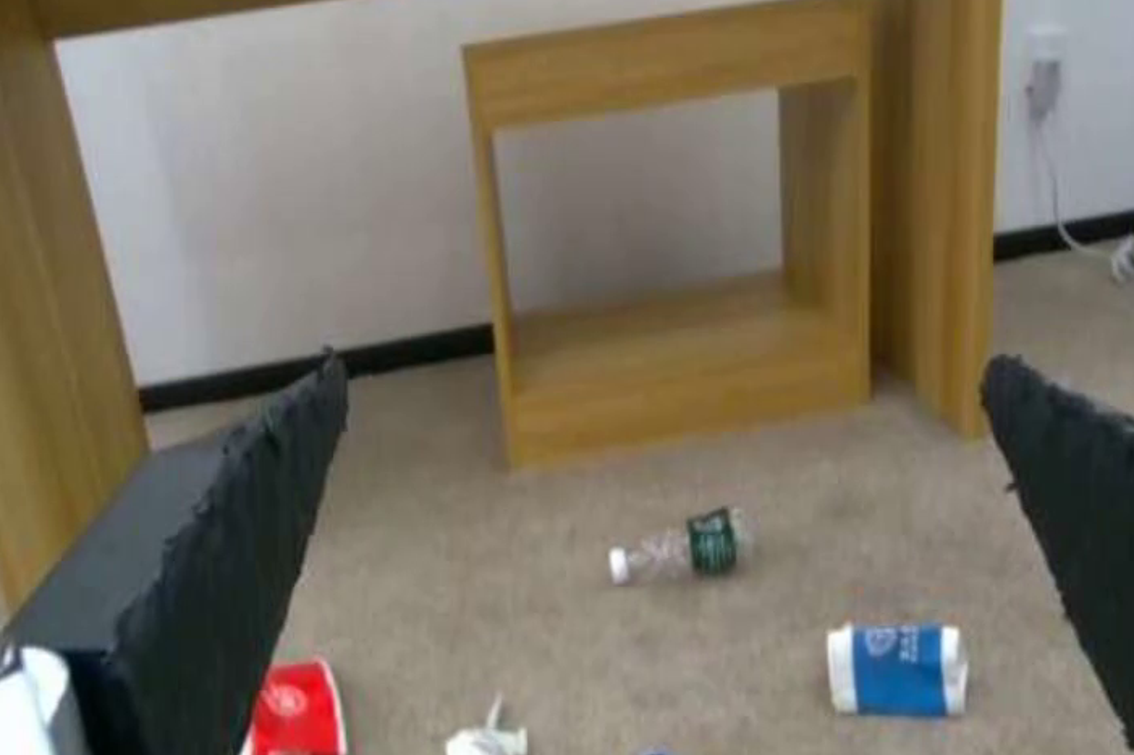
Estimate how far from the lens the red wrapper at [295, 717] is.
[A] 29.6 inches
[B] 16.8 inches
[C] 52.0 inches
[A]
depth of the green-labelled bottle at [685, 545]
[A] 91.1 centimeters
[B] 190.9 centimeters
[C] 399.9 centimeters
[A]
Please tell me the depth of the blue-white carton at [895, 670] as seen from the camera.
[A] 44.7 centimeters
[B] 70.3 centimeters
[B]
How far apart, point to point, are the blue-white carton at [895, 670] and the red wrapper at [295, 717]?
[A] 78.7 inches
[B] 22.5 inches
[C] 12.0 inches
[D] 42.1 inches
[B]
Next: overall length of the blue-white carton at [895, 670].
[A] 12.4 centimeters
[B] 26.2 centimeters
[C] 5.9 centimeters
[A]
